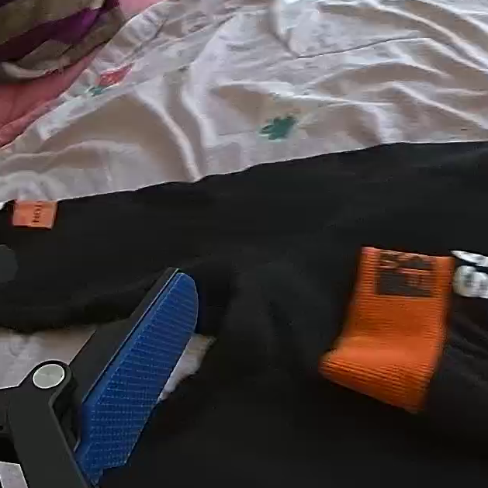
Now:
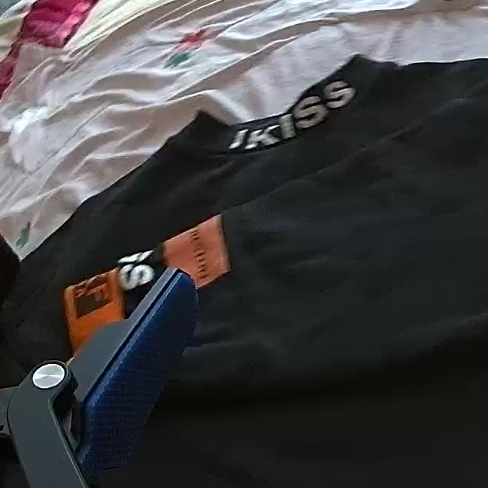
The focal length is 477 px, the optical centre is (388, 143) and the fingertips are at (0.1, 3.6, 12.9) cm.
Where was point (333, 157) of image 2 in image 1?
out of view
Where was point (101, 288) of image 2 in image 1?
[420, 274]
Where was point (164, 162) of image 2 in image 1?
out of view
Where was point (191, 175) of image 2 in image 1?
out of view
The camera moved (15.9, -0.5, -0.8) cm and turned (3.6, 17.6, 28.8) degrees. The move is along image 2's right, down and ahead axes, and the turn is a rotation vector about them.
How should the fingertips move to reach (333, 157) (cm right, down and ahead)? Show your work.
In image 1: out of view, so can't triangulate
Depth ≈ 28.9 cm
Right of the camera = (x - centre x) × depth / focal length = (333 - 388) × 28.9 / 477 = -3.3 cm
Down from the camera = (y - centre y) × depth / focal length = (157 - 143) × 28.9 / 477 = 0.8 cm
From the fingertips = (right, down, depth) - fingertips = (-3.3, 0.8, 28.9) - (0.1, 3.6, 12.9) = (-3.4, -2.8, 16.0) cm
Between the fingers? no
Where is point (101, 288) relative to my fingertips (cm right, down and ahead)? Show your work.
In image 1: (420, 274)
Lens distortion: too large to triangulate
Depth ≈ 24.8 cm
Right of the camera ≈ -17.9 cm
Down from the camera ≈ 9.1 cm
From the fingertips = (right, down, depth) - fingertips = (-17.9, 9.1, 24.8) - (0.1, 3.6, 12.9) = (-18.0, 5.5, 11.9) cm
Between the fingers? no
